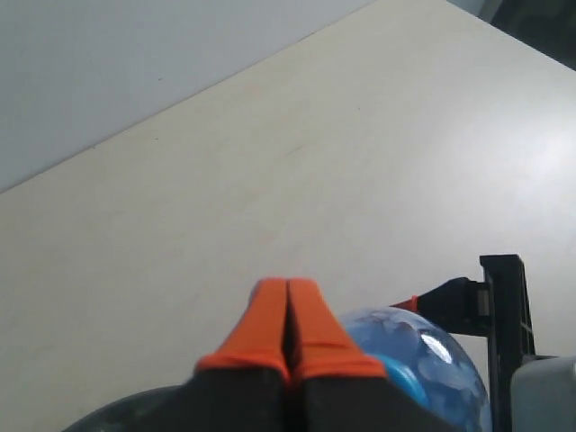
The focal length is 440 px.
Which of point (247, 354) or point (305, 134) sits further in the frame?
point (305, 134)

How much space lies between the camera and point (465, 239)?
449mm

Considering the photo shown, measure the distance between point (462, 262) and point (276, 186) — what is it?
19.7 centimetres

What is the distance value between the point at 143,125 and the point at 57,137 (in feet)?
0.304

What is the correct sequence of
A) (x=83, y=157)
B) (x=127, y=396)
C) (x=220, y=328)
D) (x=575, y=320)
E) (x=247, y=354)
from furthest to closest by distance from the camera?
(x=83, y=157) > (x=575, y=320) > (x=220, y=328) > (x=127, y=396) > (x=247, y=354)

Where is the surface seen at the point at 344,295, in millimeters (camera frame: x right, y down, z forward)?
(52, 89, 396)

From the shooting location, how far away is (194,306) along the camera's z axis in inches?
14.76

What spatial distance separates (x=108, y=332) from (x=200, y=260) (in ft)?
0.306

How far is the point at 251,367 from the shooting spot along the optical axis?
0.246 ft

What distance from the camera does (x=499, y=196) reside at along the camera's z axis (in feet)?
1.609

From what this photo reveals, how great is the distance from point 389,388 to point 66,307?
0.354 m

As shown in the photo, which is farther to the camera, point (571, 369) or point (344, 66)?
point (344, 66)

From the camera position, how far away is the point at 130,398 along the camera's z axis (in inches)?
12.48

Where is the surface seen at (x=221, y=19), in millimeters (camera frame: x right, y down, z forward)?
(-72, -197, 498)

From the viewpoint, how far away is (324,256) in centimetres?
41.9

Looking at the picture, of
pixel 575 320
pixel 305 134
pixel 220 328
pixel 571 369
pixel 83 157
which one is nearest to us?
pixel 571 369

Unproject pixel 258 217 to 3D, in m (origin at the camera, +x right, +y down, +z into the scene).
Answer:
(-0.028, 0.021, 0.438)

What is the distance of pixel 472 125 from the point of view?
55.9 cm

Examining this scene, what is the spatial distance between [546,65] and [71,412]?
28.75 inches

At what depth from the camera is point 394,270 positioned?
16.42 inches

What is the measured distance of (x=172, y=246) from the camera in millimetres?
407

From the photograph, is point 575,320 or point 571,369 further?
point 575,320
